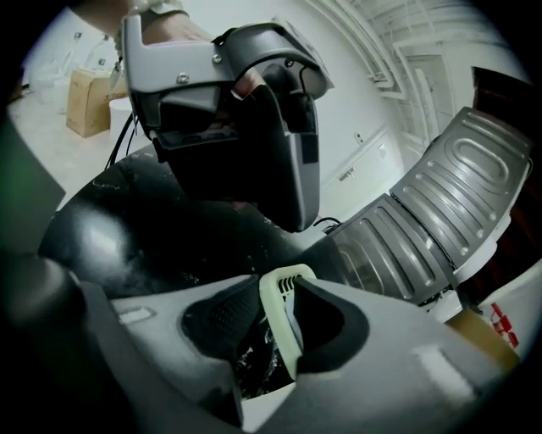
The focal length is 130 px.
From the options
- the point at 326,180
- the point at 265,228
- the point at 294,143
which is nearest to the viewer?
the point at 294,143

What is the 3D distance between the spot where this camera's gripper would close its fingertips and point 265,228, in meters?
0.106

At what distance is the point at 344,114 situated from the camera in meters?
1.426

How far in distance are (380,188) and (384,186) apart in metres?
0.130

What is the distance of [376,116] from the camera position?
1398 millimetres

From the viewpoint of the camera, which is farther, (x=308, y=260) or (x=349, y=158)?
(x=349, y=158)

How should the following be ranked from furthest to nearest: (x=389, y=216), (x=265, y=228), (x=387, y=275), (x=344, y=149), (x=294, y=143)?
(x=344, y=149), (x=389, y=216), (x=387, y=275), (x=265, y=228), (x=294, y=143)

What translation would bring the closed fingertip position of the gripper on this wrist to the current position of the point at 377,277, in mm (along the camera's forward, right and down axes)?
(324, 452, 218)

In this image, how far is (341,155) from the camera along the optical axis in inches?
73.12

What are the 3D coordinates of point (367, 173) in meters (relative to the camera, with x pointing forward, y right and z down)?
(2.084, 1.789, -0.793)

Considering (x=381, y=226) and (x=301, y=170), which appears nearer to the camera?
(x=301, y=170)

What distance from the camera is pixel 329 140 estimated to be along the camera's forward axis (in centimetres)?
169.2

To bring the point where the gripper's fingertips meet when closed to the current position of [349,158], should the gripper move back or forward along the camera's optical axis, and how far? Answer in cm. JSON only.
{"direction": "forward", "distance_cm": 178.7}

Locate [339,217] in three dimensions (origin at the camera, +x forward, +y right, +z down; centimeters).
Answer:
(279.8, 152.0, 6.6)

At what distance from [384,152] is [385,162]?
0.230 meters

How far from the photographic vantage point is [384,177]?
2.161 m

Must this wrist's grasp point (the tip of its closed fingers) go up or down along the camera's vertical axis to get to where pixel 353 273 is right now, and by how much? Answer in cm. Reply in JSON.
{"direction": "down", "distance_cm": 22.8}

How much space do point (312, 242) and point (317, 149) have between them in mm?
229

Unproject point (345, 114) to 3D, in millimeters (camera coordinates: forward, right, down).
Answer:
(1433, 1027, -1441)

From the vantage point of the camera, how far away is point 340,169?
2013 mm

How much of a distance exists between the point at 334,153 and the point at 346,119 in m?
0.545

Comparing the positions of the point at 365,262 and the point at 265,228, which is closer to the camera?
the point at 265,228

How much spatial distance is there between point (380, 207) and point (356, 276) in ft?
1.194

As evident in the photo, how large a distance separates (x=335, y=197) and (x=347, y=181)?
37.7cm

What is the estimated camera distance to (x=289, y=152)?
9.0cm

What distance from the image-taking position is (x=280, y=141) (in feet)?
0.287

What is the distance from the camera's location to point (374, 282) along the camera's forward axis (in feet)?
1.408
